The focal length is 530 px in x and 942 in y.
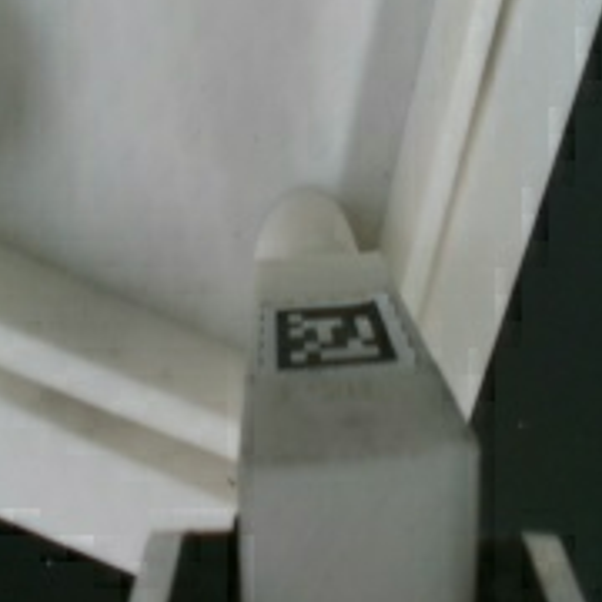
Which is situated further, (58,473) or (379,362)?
(58,473)

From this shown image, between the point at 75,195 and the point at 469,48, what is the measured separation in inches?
4.25

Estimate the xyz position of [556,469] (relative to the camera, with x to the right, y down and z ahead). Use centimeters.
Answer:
(9.3, 3.5, 19.1)

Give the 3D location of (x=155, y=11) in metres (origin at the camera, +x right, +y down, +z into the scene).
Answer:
(-0.039, -0.043, 0.141)

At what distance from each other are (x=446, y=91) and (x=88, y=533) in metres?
0.11

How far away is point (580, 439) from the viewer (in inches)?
7.45

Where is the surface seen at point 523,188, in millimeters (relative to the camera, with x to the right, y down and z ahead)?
(57, -16, 134)

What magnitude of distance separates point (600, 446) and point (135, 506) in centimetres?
16.0

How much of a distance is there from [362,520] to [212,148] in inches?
3.91

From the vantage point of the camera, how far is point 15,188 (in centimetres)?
14.8

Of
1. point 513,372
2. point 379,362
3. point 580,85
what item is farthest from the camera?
point 513,372

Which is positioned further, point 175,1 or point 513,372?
point 513,372

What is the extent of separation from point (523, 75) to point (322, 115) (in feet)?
0.18

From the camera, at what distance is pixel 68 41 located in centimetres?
14.1

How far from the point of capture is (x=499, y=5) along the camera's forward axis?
0.12 m

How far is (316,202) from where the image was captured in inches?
6.00

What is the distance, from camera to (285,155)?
0.503 feet

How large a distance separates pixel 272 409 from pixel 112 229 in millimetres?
96

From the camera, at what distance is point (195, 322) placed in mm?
162

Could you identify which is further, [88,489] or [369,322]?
[88,489]

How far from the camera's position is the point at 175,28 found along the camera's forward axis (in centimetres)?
14.3

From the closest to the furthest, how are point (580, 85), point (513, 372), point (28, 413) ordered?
point (28, 413)
point (580, 85)
point (513, 372)

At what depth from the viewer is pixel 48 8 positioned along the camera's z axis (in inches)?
5.45
